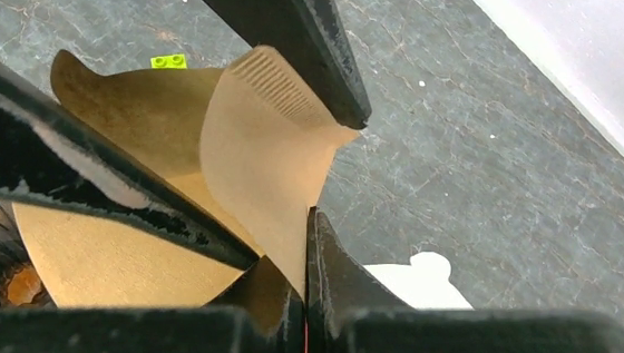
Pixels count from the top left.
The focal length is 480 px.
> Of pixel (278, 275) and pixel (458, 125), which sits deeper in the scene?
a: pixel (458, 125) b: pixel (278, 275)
a
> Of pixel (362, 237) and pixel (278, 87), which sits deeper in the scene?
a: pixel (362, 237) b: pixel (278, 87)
a
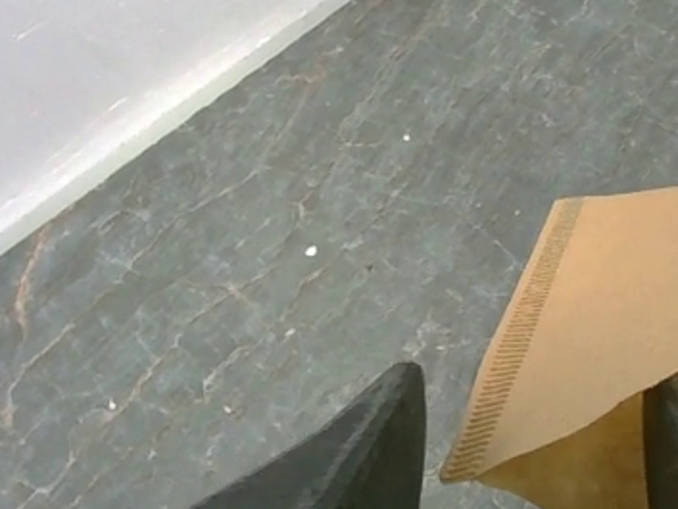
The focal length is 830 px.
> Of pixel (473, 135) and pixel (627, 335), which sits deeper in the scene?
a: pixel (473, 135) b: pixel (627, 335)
a
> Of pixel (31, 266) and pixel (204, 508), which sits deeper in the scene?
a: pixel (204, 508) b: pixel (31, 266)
b
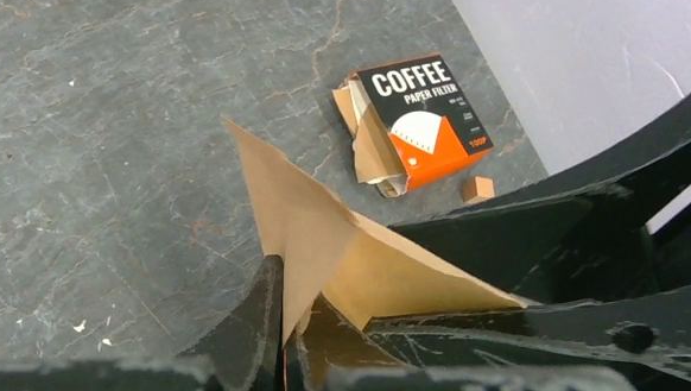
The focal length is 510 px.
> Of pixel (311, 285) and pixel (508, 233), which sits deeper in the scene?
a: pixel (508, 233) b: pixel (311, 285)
a
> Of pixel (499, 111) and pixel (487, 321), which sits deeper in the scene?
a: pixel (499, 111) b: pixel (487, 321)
a
